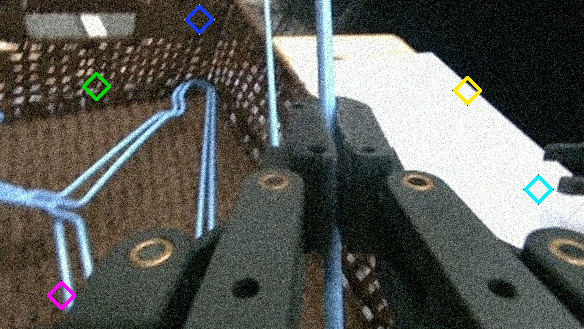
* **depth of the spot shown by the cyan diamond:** 0.545 meters.
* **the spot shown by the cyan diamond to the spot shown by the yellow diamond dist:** 0.242 meters.
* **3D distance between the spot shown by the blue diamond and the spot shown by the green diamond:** 0.118 meters.
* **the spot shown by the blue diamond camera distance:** 0.356 meters.
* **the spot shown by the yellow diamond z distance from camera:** 0.699 meters.
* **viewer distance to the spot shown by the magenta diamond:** 0.238 meters.
